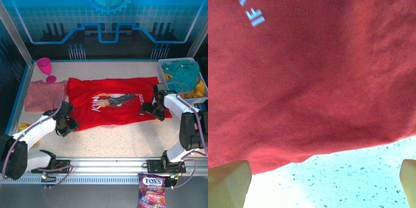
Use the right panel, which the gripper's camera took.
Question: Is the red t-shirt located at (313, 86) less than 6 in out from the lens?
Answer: yes

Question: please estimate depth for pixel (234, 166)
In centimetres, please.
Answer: Maybe 8.4 cm.

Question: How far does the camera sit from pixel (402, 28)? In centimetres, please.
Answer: Close to 8.5 cm.

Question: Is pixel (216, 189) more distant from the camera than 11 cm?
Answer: no

